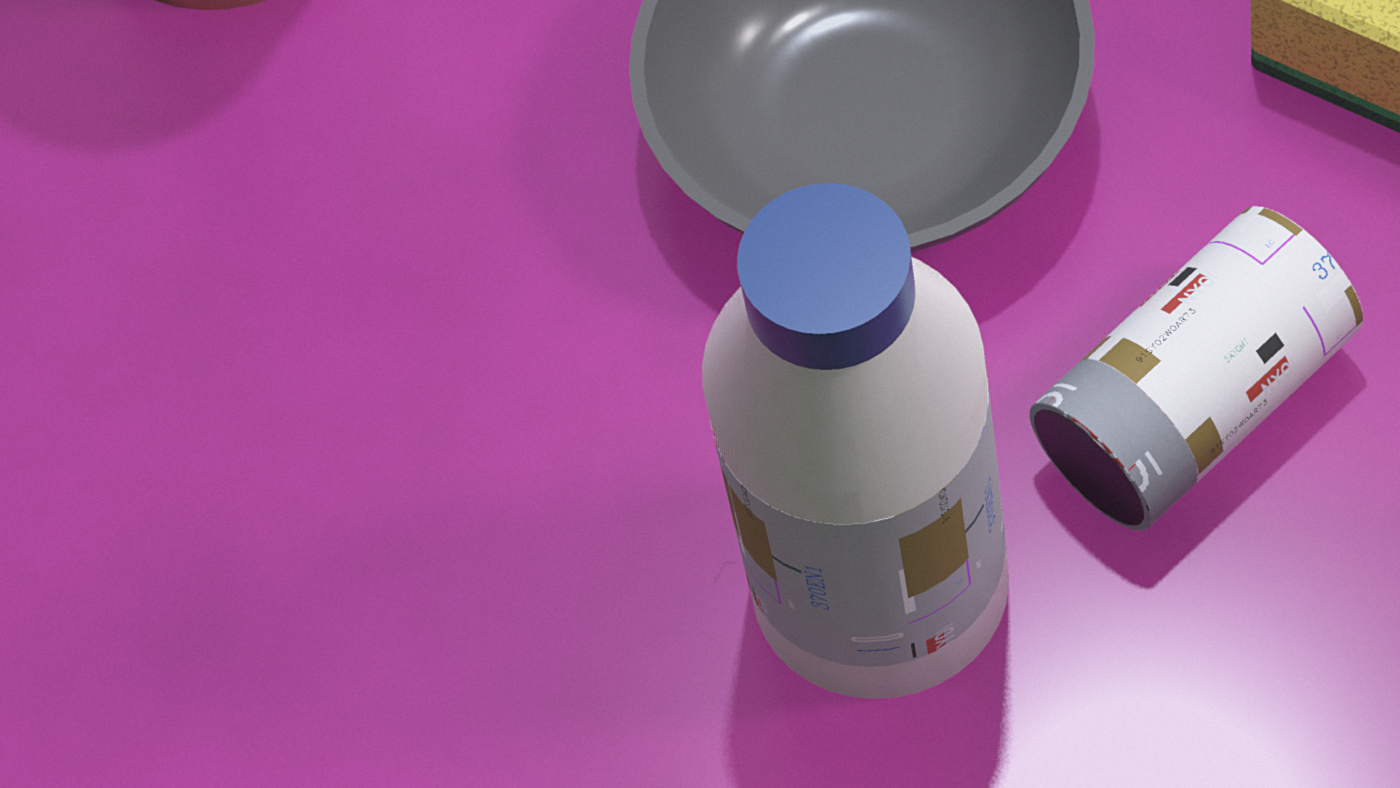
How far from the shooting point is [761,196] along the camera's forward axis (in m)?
0.90

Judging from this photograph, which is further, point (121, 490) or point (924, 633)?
point (121, 490)

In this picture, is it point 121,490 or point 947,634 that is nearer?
point 947,634

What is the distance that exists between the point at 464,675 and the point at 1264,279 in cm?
17.6

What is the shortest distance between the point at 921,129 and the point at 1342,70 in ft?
0.29

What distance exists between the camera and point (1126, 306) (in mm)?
886

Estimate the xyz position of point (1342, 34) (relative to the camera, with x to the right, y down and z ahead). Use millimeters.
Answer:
(129, -72, 878)

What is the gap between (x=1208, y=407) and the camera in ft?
2.76

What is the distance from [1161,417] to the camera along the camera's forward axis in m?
0.84

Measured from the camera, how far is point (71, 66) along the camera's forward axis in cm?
94.4

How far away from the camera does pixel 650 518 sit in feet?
2.87

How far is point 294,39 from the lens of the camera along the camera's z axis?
0.94m

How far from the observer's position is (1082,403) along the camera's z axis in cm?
84.0

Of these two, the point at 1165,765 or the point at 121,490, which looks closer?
the point at 1165,765

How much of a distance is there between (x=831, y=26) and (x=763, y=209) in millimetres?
171

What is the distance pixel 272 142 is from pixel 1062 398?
0.19 metres

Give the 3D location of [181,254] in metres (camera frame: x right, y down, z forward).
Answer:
(-0.109, -0.029, 0.918)

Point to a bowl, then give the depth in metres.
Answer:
(862, 101), 0.912 metres

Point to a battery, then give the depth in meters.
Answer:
(1196, 367), 0.842 meters
